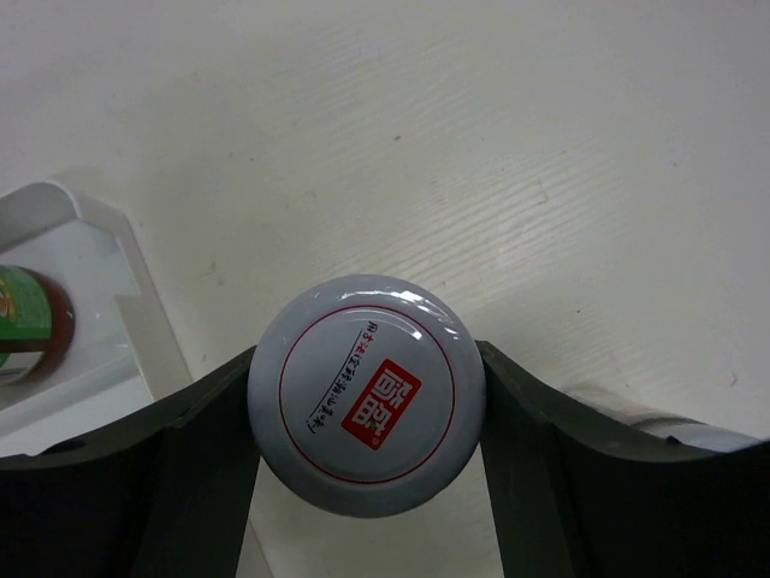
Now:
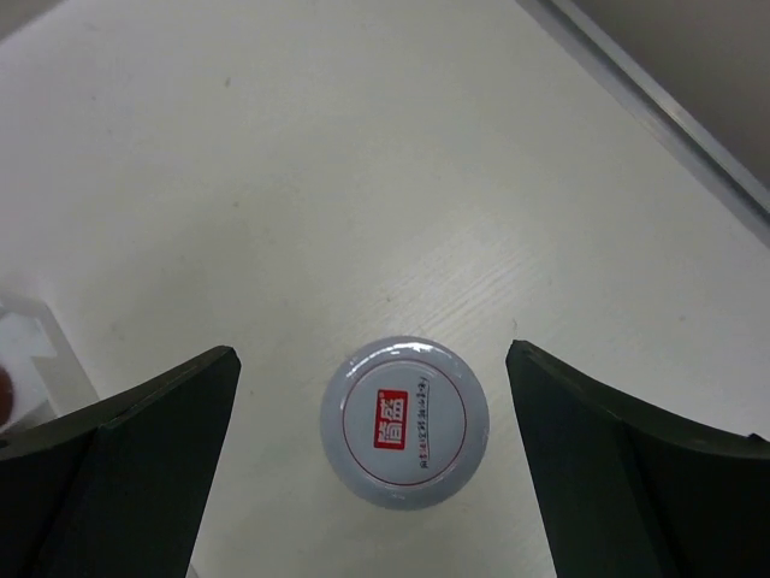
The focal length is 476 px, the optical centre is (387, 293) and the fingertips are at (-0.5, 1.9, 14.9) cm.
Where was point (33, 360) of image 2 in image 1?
[116, 298]
